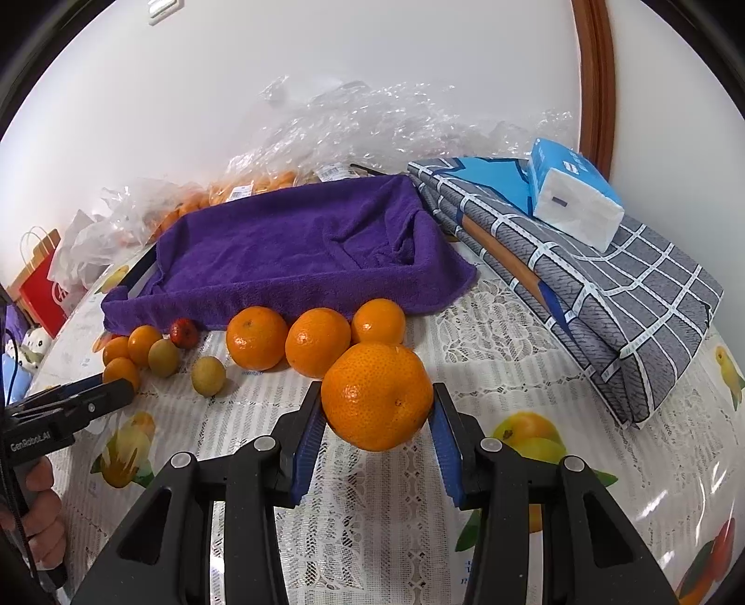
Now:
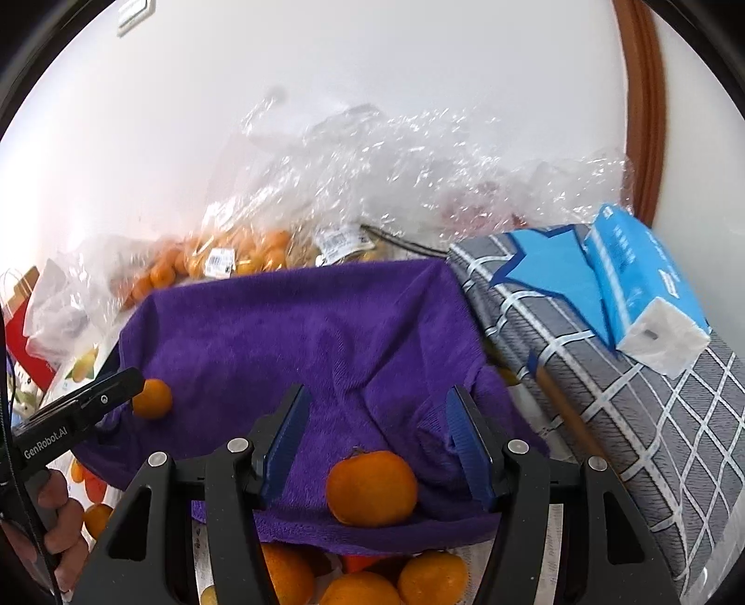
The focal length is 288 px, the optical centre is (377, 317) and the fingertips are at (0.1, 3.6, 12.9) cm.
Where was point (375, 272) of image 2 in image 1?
[356, 184]
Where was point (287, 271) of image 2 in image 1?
[293, 187]
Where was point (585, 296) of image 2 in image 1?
[513, 192]
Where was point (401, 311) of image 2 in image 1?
[372, 201]
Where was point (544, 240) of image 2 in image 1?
[485, 162]
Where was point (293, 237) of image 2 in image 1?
[298, 174]
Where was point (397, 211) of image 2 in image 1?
[377, 152]
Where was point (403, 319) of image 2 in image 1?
[374, 206]
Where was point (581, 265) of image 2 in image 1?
[517, 179]
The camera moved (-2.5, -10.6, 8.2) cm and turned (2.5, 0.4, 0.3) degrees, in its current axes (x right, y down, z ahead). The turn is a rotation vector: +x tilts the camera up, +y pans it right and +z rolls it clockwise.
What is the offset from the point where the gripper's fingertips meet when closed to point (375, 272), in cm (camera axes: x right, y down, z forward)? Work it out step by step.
In image 1: (356, 184)
Lens distortion: too large to triangulate
Depth ≈ 24.1 cm
Right of the camera = (x - centre x) * depth / focal length = (375 - 377) * 24.1 / 288 = -0.2 cm
Down from the camera = (y - centre y) * depth / focal length = (272 - 317) * 24.1 / 288 = -3.8 cm
From the fingertips = (right, down, depth) - fingertips = (-0.2, -3.8, 24.1) - (0.1, 3.6, 12.9) = (-0.3, -7.4, 11.2) cm
Between the fingers? no
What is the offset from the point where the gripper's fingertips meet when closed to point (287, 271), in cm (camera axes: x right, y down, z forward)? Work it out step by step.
In image 1: (293, 187)
Lens distortion: too large to triangulate
Depth ≈ 24.9 cm
Right of the camera ≈ -8.1 cm
Down from the camera ≈ -4.1 cm
From the fingertips = (right, down, depth) - fingertips = (-8.1, -4.1, 24.9) - (0.1, 3.6, 12.9) = (-8.2, -7.7, 12.0) cm
Between the fingers? no
